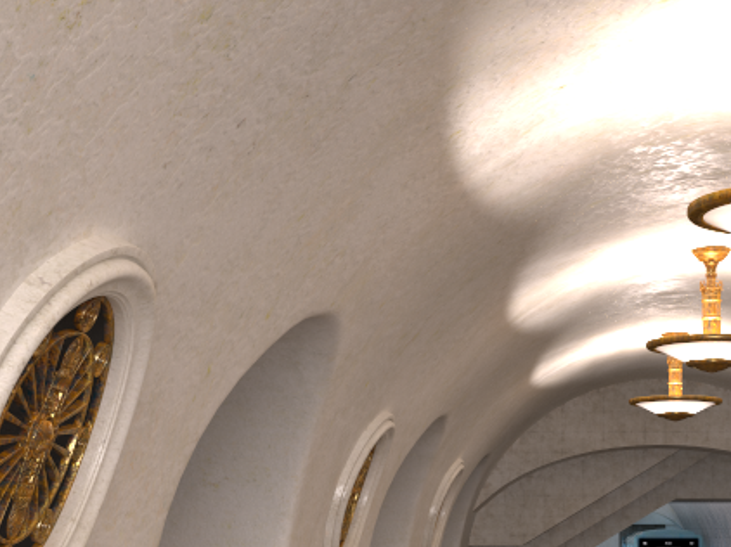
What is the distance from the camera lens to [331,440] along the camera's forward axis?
9.10 m

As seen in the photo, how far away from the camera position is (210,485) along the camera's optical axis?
8.75m

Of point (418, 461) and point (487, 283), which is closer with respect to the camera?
point (487, 283)

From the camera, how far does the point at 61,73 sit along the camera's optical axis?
3742mm

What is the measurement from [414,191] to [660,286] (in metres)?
6.70

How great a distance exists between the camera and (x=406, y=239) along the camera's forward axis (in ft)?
25.0

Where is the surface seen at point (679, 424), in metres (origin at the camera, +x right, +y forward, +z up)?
(4.33, 20.85, -2.07)

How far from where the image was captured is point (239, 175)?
5.19 meters

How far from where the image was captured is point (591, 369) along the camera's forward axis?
18.4m

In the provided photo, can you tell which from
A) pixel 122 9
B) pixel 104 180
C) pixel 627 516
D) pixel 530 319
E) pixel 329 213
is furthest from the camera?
pixel 627 516

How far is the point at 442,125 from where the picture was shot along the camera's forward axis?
6.46 metres

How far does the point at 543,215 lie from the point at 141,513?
4.01m

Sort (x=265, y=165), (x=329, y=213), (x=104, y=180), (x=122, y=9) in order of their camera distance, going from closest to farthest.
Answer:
(x=122, y=9), (x=104, y=180), (x=265, y=165), (x=329, y=213)

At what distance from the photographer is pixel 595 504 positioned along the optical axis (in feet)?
73.6

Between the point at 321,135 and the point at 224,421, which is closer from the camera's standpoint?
the point at 321,135

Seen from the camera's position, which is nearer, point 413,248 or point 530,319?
point 413,248

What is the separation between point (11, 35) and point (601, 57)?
12.1ft

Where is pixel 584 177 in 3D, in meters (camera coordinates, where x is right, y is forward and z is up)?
(1.23, 8.66, 0.54)

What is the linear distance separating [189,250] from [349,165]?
105 centimetres

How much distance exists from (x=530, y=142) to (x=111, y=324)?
320 cm

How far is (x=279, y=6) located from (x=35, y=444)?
1.43 meters

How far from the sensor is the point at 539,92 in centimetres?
679

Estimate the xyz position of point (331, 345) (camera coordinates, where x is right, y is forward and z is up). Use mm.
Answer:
(-171, 8005, -373)
